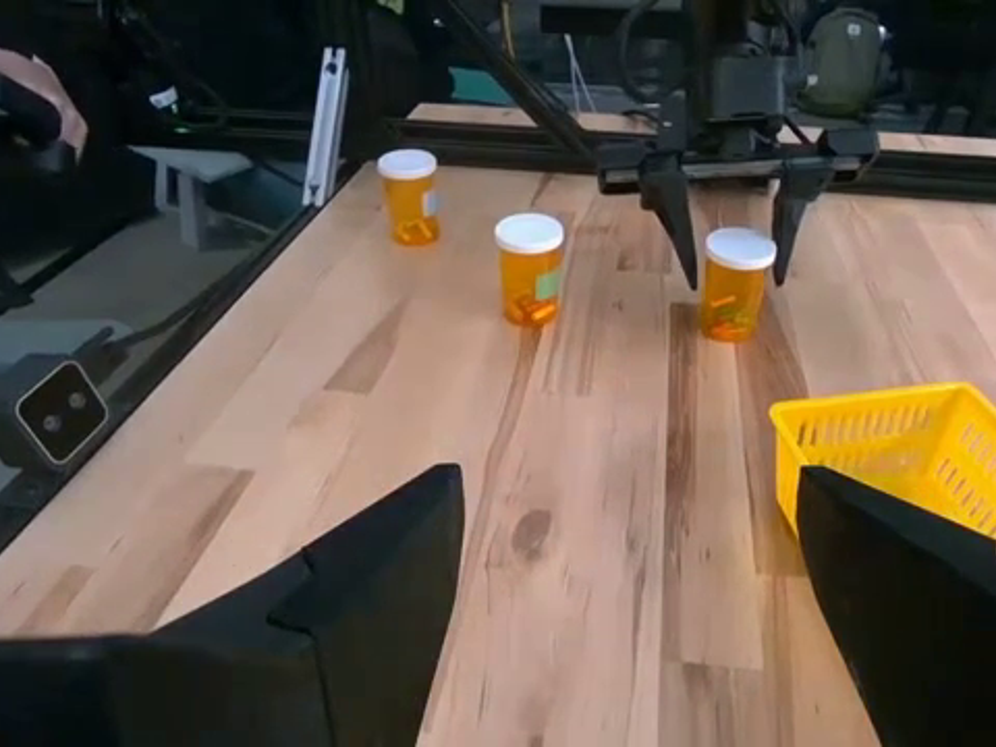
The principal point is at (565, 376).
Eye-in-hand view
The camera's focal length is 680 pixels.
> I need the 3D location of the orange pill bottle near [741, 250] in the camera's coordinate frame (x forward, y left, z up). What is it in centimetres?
(43.2, -10.6, 8.1)
